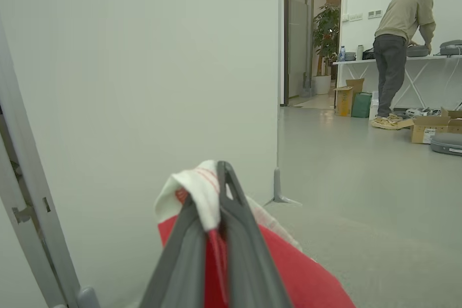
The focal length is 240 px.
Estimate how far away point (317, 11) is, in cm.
436.8
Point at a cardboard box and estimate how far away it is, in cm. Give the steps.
Location: (344, 91)
Edges: (344, 86), (344, 116)
Apparent size = 116 − 86 = 30 px
Real size ≈ 37.9 cm
Depth = focal length × real size ÷ apparent size = 240 × 37.9 ÷ 30 = 303.2 cm
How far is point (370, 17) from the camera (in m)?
2.892
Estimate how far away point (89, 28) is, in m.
0.506
